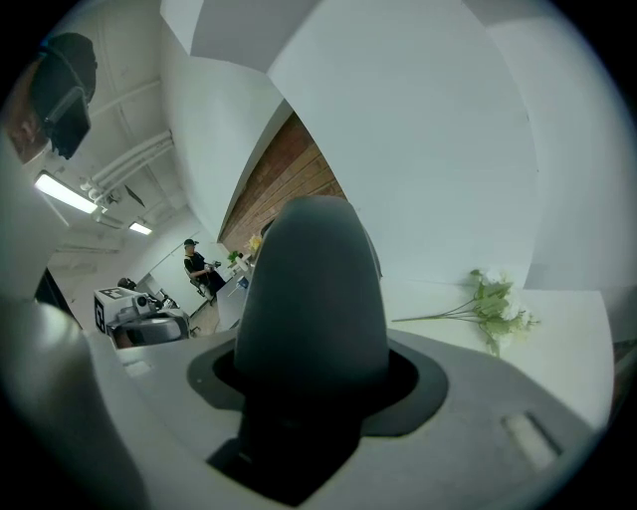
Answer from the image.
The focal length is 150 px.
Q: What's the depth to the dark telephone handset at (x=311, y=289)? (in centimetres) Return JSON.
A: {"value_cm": 7.3}
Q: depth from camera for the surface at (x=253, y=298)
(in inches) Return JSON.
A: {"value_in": 2.8}
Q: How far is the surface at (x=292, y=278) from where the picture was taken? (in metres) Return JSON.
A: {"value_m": 0.075}
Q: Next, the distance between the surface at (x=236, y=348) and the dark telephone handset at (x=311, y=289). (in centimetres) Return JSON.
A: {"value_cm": 4.9}
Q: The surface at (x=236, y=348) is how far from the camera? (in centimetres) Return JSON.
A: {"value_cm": 6.4}
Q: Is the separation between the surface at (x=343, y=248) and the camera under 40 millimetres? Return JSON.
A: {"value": false}
